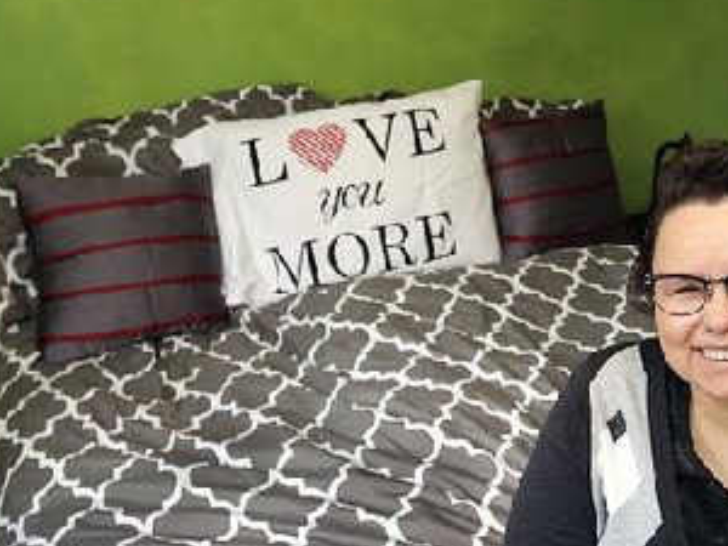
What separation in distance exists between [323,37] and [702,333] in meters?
1.83

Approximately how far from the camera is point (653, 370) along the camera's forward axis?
1.05 metres

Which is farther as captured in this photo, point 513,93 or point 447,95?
point 513,93

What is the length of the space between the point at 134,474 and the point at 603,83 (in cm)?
181

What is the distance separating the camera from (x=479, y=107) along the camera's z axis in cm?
241

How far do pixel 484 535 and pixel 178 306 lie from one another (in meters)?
0.90

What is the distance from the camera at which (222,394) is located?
1919 mm

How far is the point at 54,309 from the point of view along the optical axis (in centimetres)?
214

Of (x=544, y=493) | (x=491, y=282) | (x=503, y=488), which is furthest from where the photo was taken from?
(x=491, y=282)

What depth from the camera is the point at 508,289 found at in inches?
82.2

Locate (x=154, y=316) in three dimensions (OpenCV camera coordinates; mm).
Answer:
(-415, 89, 2136)

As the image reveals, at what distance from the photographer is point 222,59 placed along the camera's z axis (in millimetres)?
2538

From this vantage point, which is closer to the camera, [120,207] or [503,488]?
[503,488]

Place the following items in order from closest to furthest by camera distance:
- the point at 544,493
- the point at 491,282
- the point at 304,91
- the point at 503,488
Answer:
the point at 544,493 → the point at 503,488 → the point at 491,282 → the point at 304,91

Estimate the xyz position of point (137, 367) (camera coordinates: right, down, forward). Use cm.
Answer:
(-43, 18, 204)

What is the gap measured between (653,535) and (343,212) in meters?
1.30

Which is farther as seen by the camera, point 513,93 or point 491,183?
point 513,93

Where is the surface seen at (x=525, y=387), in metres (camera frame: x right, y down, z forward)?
(0.29, 0.20, 1.77)

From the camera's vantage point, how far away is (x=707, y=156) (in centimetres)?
97

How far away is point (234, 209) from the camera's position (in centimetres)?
220

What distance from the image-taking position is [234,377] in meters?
1.96

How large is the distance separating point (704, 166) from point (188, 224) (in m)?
1.41

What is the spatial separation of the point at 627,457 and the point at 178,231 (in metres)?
1.36
